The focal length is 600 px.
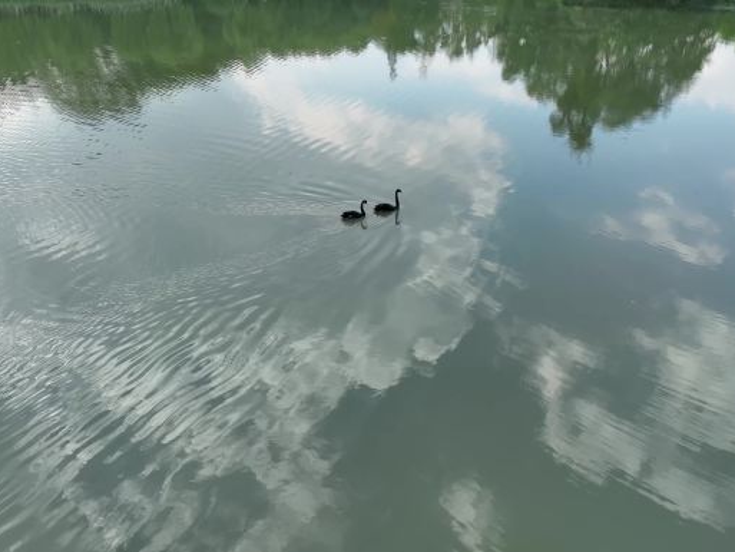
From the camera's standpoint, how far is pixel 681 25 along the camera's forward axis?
29.5m

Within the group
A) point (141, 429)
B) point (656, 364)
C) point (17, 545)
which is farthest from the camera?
point (656, 364)

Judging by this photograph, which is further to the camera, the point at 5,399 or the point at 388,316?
the point at 388,316

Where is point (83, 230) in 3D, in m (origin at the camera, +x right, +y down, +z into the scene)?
(-5.07, -0.82, 10.66)

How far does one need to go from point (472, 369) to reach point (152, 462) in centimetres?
397

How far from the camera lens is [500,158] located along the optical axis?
14.1 m

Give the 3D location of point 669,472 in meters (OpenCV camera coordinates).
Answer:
(3.20, 2.08, 6.31)

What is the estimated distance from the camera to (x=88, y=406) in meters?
6.84

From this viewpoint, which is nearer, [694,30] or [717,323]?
[717,323]

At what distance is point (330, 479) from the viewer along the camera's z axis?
620cm

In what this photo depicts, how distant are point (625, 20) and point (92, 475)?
33.4 metres

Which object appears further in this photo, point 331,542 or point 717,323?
point 717,323

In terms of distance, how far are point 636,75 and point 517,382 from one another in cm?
1767

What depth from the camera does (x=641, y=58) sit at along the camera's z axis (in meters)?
23.5

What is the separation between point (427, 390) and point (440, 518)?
1.80 metres

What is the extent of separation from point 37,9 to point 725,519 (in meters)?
40.7

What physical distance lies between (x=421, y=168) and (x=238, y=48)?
16.2 metres

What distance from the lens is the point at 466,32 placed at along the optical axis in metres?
30.5

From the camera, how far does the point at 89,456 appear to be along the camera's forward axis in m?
6.27

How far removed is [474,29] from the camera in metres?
31.3

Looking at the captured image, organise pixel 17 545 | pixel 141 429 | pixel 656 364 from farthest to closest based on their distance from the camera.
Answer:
pixel 656 364 > pixel 141 429 > pixel 17 545

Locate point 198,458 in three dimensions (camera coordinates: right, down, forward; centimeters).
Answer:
(-179, 193, 631)

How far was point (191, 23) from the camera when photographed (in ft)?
104
